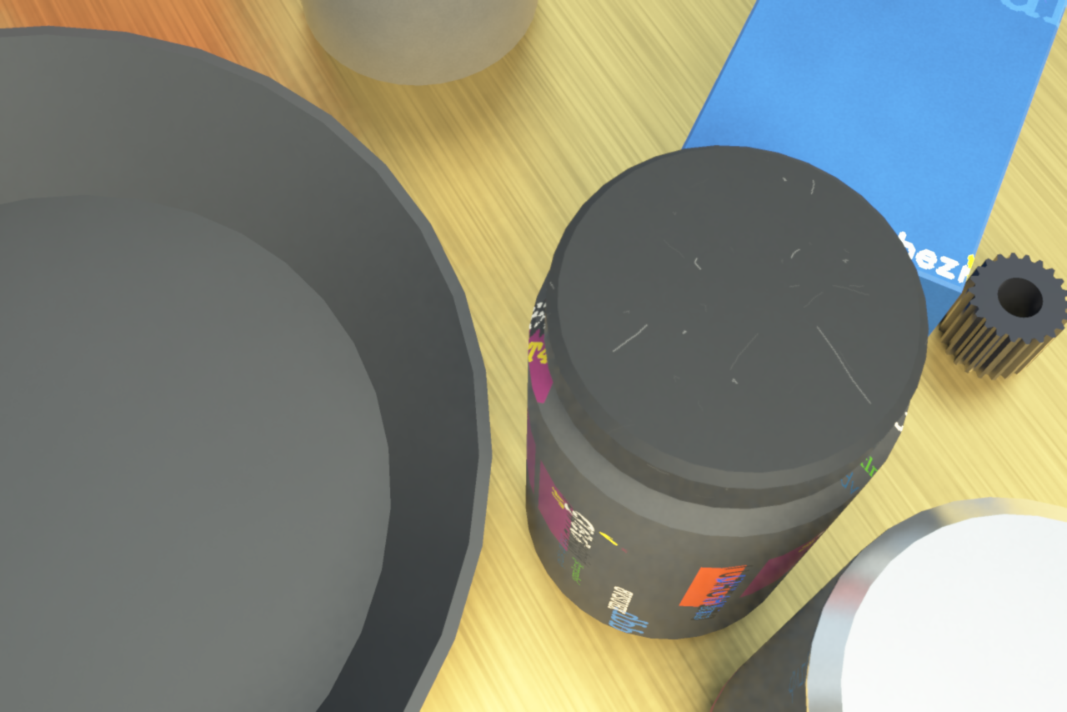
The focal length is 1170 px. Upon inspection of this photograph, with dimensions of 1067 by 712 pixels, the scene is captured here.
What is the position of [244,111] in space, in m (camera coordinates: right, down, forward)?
(-0.077, -0.065, 0.310)

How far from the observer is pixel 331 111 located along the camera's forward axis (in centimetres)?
35.5

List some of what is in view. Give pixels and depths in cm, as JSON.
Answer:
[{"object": "jar", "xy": [712, 383], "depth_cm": 19.0}]

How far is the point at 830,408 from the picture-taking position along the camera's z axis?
7.41 inches

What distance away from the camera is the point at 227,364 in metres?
0.316

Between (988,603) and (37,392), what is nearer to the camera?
(988,603)

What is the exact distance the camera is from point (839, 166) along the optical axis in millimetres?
264

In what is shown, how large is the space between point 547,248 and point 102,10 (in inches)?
6.47

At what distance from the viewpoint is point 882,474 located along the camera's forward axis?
310mm

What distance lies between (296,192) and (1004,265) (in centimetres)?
18.9

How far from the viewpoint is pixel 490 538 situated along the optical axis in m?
0.301

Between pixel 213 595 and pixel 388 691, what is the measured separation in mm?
62

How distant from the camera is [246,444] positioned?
30.7 cm

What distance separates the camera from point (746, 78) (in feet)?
0.897

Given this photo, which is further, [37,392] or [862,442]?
[37,392]

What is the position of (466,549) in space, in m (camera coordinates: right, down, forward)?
(-0.015, 0.042, 0.255)

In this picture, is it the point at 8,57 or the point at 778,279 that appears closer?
the point at 778,279

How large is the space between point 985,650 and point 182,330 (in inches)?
8.91
